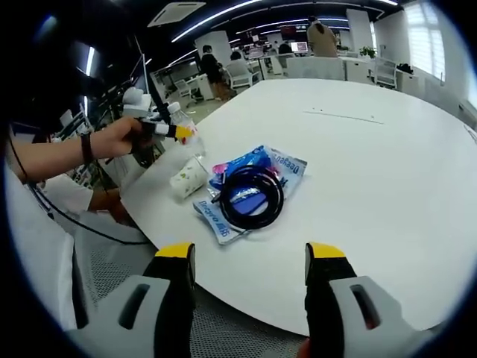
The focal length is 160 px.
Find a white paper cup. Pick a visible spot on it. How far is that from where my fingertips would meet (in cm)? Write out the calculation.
Where the fingertips would meet: pixel (258, 238), depth ≈ 12.8 cm
White paper cup: pixel (192, 175), depth ≈ 31.6 cm
Forward = object depth − fingertip depth = 31.6 − 12.8 = 18.8 cm
Right of the fingertips ≈ -12.1 cm
Down from the fingertips ≈ -5.3 cm
Straight-line distance = √(forward² + right² + down²) = √(18.8² + (-12.1)² + (-5.3)²) = 23.0 cm
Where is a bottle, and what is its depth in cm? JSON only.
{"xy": [179, 118], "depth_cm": 35.6}
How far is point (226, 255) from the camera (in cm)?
22.4
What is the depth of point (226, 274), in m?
0.20
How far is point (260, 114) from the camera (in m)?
0.57
